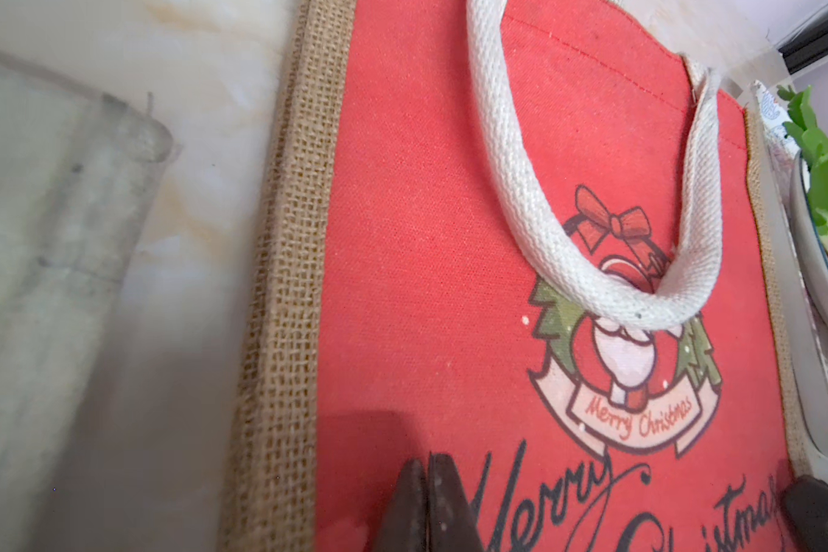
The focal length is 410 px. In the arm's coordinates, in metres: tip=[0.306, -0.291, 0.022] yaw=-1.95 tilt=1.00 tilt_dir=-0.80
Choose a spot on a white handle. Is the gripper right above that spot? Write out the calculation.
White handle: pixel (604, 296)
Spot straight below the gripper: (420, 485)
Error right in the picture ≈ 0.063 m
Error up in the picture ≈ 0.050 m
Picture right, in the arm's axes = (cos(yaw), sin(yaw)) = (cos(-1.95), sin(-1.95)) = (-0.370, -0.929)
Picture up, in the arm's axes = (-sin(yaw), cos(yaw)) = (0.929, -0.370)
Move = error right × picture right + error up × picture up = 0.063 × (-0.370, -0.929) + 0.050 × (0.929, -0.370) = (0.023, -0.077) m
Target = tip + move = (0.306, -0.291) + (0.023, -0.077) = (0.329, -0.368) m
Distance to move = √(0.023² + (-0.077)²) = 0.080 m
Lined up (within 0.02 m)? 0.080 ≥ 0.02, so no
